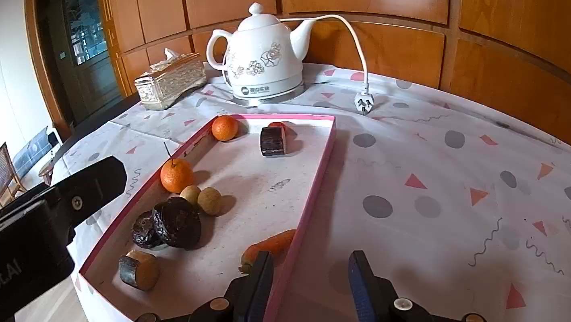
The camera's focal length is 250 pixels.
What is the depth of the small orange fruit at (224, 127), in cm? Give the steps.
True size ≈ 3.7 cm
Opposite edges: (215, 137), (234, 118)
Apparent size = √((234 − 215)² + (137 − 118)²) = 27 px
Depth = focal length × true size ÷ apparent size = 250 × 3.7 ÷ 27 = 34.3 cm
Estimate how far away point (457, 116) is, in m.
0.368
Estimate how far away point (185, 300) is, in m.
0.166
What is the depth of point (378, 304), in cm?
7.8
